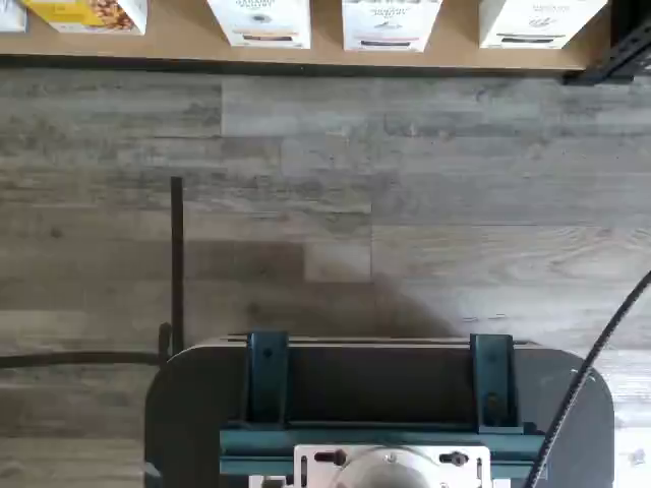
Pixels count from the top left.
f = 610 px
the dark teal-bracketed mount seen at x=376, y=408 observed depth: 25 inches.
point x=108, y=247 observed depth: 40 inches.
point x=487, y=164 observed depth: 39 inches.
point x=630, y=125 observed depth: 39 inches.
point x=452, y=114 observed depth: 39 inches.
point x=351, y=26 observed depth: 32 inches.
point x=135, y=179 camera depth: 40 inches.
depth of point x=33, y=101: 40 inches.
